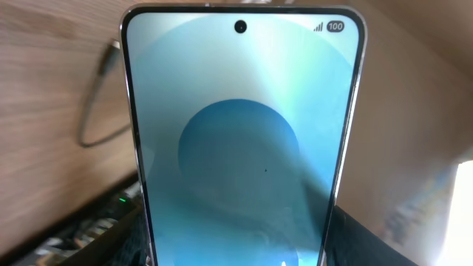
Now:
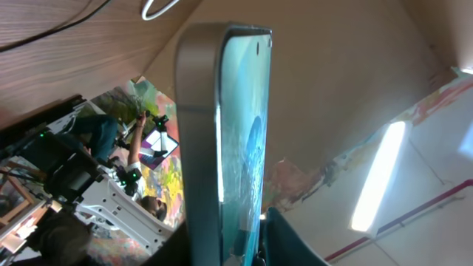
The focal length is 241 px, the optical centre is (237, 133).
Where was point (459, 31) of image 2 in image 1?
out of view
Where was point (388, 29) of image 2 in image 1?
[424, 72]
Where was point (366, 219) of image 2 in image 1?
out of view
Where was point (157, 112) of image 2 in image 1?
hidden
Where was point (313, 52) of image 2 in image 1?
hidden
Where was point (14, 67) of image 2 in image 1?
[115, 148]
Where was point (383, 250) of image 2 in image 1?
out of view
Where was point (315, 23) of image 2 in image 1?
hidden
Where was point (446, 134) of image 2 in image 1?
out of view
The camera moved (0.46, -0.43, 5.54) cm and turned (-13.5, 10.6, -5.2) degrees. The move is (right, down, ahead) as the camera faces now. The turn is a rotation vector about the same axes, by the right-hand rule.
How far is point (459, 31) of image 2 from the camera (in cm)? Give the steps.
In image 1: out of view, so can't triangulate
Depth by eye ≈ 61.5 cm
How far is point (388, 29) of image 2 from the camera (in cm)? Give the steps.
In image 1: (424, 72)
Lens distortion: small
Corrected for the turn = (424, 72) rotated by (13.5, -10.6, 5.2) degrees = (379, 34)
Disparity in x = 379 − 388 = -9 px, too small to triangulate
Depth by eye ≈ 77.2 cm
